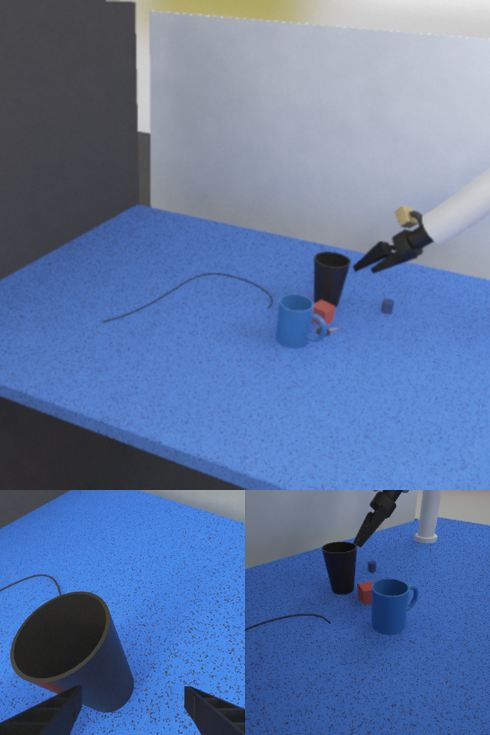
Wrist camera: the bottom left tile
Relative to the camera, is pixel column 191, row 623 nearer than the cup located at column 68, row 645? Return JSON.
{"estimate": false}
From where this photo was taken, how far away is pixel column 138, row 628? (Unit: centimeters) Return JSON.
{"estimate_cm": 27.6}
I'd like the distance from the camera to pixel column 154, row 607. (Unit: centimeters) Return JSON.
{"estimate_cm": 29.1}
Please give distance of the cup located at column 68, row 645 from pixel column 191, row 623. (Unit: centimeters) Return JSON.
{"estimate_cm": 14.4}
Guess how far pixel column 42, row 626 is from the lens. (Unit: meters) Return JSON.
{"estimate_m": 0.189}
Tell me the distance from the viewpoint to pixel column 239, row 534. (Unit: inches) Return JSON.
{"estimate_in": 13.1}
